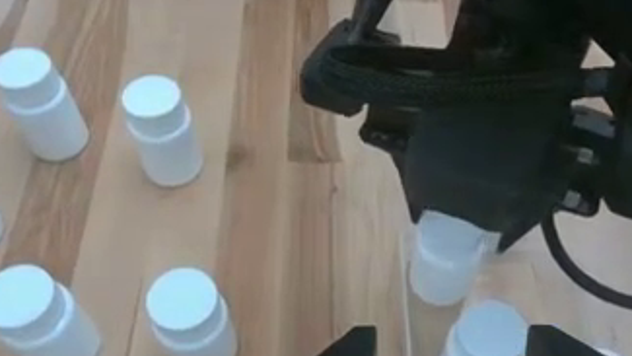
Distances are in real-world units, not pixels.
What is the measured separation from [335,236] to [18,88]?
0.217 m

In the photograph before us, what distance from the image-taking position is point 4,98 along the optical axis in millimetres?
430

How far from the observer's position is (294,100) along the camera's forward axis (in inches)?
20.00

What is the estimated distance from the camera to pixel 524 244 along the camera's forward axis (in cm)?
42.6

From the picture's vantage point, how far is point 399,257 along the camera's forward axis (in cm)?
42.1

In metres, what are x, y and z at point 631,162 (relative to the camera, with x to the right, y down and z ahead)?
(0.132, -0.007, 0.253)

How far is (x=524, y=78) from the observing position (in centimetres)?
22.8

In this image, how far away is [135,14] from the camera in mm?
568

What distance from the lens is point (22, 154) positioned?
1.566 feet

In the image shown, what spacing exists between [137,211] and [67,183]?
0.181 feet

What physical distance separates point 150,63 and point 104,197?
13.1 centimetres

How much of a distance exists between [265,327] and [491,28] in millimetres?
237

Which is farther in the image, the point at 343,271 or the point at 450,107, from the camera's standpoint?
the point at 343,271

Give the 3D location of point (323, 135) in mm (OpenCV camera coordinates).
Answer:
(8, -31, 486)

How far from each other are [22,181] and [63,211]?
40mm

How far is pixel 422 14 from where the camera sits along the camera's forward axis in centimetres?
57.0

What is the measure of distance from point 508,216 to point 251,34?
1.213 ft

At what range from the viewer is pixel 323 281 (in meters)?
0.412

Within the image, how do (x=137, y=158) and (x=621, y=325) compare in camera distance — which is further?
(x=137, y=158)

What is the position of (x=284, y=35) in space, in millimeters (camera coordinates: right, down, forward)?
(-24, -118, 553)

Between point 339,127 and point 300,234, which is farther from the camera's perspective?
point 339,127

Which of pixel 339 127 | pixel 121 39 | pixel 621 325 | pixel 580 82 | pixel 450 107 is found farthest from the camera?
pixel 121 39

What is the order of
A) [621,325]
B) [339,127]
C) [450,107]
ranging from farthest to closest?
1. [339,127]
2. [621,325]
3. [450,107]
